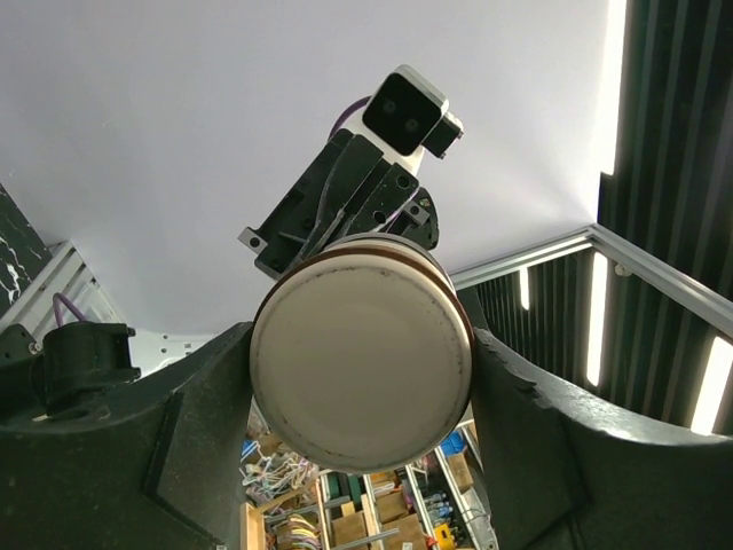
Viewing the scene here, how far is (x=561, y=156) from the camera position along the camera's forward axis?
817 millimetres

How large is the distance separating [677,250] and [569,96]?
1.852m

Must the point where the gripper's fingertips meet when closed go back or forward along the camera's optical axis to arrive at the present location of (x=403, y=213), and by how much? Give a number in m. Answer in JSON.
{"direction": "forward", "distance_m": 0.140}

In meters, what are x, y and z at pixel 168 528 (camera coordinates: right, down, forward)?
(-0.035, 0.044, 0.077)

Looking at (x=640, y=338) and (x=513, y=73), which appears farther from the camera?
(x=640, y=338)

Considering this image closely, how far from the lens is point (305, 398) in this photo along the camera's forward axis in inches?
4.75

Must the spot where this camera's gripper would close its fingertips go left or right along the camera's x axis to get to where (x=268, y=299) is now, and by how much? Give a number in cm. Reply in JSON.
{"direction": "left", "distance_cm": 2.5}

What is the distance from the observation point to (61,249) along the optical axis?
680mm

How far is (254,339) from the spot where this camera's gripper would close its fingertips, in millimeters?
40

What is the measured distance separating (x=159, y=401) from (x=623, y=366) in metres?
3.680

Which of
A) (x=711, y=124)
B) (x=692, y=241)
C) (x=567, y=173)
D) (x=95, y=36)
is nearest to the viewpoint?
(x=95, y=36)

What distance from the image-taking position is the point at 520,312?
14.428ft

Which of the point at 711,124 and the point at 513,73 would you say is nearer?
the point at 513,73

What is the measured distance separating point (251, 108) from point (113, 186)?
0.798 feet

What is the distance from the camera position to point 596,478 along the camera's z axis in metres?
0.061

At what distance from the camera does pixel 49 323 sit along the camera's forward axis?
0.595 m

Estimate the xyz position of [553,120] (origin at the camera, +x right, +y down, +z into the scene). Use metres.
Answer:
(0.325, -0.277, 0.776)

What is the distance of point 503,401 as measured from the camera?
10.1cm

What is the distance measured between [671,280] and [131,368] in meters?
0.826

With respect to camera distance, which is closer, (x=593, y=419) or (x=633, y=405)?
(x=593, y=419)

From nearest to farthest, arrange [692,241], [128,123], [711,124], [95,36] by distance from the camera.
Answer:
[95,36] < [128,123] < [711,124] < [692,241]

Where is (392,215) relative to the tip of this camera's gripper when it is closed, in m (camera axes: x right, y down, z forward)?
(0.016, -0.056, 0.110)

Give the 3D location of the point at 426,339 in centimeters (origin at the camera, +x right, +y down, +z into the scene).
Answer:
(1.5, 1.6, 11.8)

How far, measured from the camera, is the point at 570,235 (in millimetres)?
921

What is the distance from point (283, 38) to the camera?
62.5 cm

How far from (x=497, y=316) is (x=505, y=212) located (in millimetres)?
4252

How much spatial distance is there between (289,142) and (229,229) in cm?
18.0
